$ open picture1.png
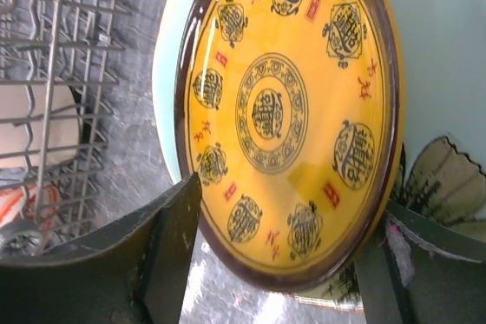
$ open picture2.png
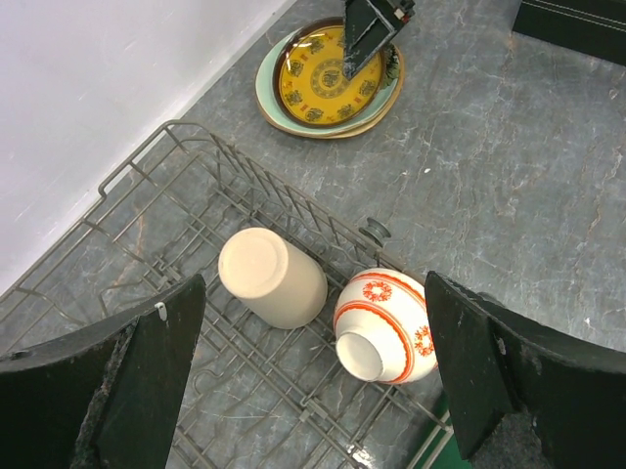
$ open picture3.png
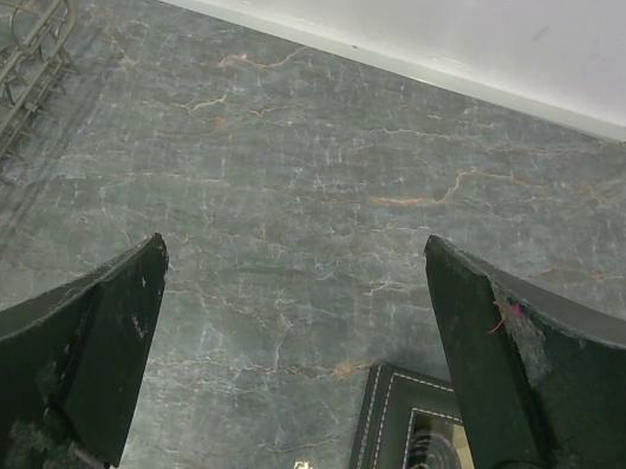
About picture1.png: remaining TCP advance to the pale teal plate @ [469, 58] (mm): 16
